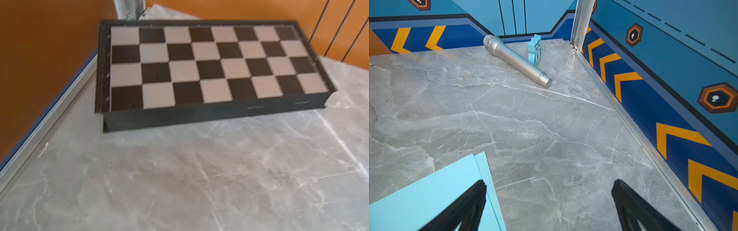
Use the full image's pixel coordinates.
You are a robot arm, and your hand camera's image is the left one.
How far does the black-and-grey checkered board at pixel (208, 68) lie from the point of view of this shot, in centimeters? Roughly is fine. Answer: 34cm
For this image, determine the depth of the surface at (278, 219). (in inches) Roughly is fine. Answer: 10in
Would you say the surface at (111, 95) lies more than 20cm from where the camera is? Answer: yes
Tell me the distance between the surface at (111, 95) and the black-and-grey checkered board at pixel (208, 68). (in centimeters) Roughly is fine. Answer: 12cm
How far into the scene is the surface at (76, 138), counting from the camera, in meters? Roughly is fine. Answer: 0.32m
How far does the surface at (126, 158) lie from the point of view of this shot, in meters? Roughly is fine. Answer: 0.31m
